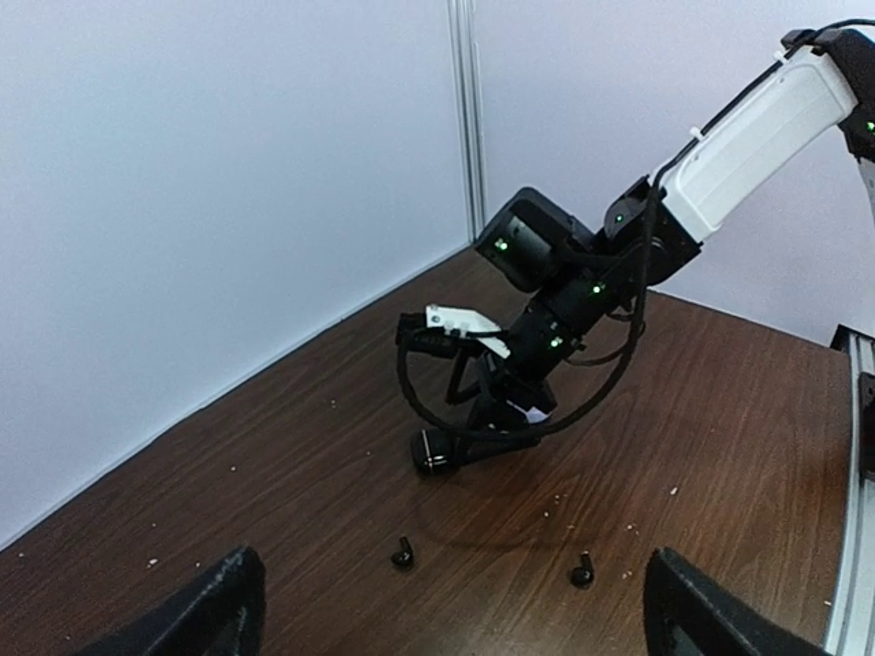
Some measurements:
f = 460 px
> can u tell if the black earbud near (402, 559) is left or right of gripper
Going by the photo, left.
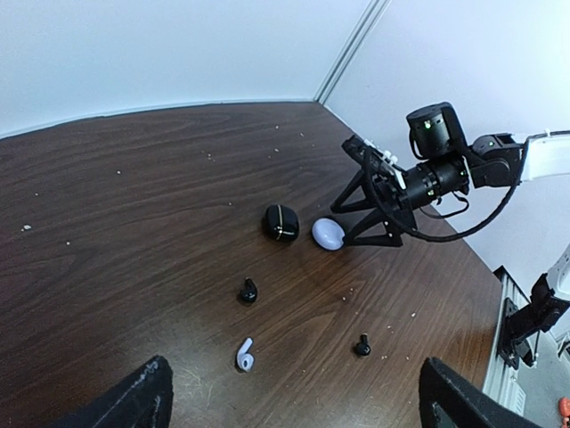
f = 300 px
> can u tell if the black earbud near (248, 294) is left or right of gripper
Going by the photo, left.
